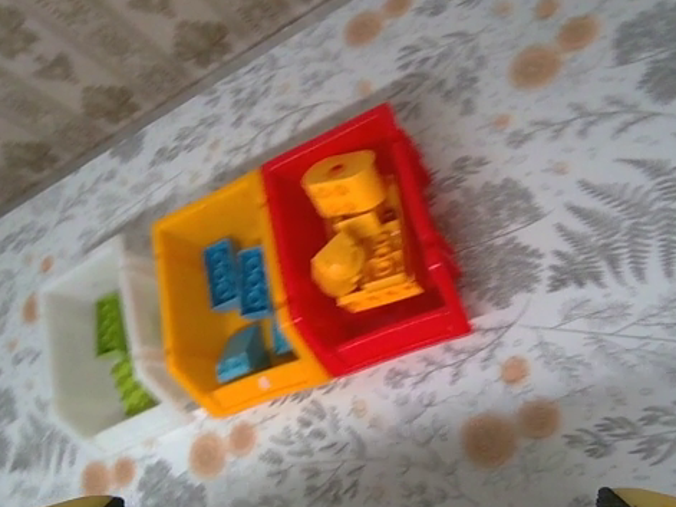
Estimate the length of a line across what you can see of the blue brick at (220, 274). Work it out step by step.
Physical size ~ 6.8 cm
Endpoints: (218, 242), (224, 311)
Size in pixels = sqrt((224 - 218)**2 + (311 - 242)**2) = 69 px
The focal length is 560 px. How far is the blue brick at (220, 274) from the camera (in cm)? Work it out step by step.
Distance = focal length * physical size / size in pixels = 560 * 6.8 / 69 = 55.2 cm
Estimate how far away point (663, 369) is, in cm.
37.5
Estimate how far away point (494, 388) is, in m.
0.421
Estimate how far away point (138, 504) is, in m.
0.543
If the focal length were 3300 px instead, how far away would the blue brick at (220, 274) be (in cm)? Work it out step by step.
Distance = focal length * physical size / size in pixels = 3300 * 6.8 / 69 = 325.2 cm
